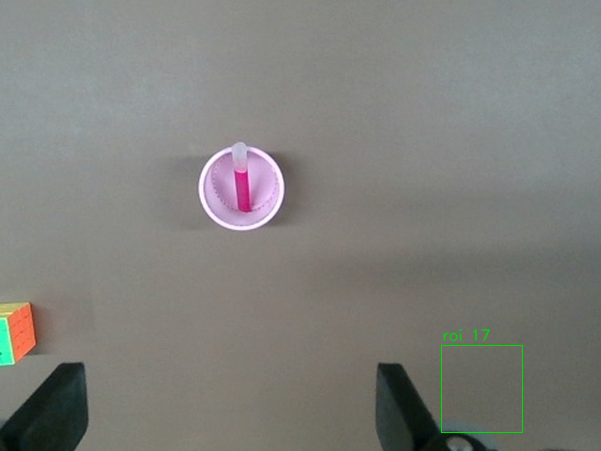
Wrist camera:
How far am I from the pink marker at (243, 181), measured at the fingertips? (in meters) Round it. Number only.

0.39

